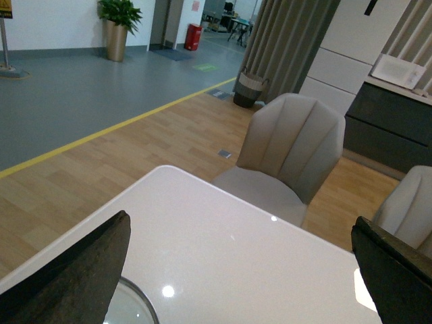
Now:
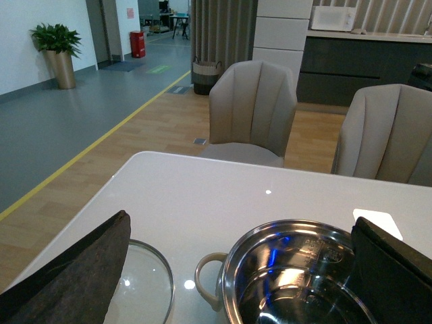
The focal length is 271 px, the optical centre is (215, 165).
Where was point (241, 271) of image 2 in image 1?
out of view
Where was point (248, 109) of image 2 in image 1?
[286, 143]
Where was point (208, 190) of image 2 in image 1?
[226, 238]
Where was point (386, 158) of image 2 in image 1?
[421, 248]
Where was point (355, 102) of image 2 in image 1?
[409, 177]
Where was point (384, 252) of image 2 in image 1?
on the gripper
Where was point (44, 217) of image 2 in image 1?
[52, 184]
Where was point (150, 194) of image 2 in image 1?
[163, 222]
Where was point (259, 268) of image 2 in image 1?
out of view
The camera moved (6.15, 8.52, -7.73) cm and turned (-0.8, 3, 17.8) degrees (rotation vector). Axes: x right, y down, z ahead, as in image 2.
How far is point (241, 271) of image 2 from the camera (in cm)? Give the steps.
In image 1: out of view, so can't triangulate
Depth by eye ~ 36.1 cm
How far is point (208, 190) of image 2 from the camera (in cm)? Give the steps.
In image 1: (226, 238)
Lens distortion: small
With the camera's turn undone = (226, 238) rotated by (0.8, -3, -17.8) degrees = (233, 229)
Parallax in y = 229 - 190 = 39 px
Pixels from centre = 229 - 165 = 64 px
Depth = (focal length * move down - pixels from centre * move ahead) / parallax = (271 * 8.52 - 64 * (-7.73)) / 39 = (2308.92 - (-494.72)) / 39 = 2803.64 / 39 = 71.9 cm
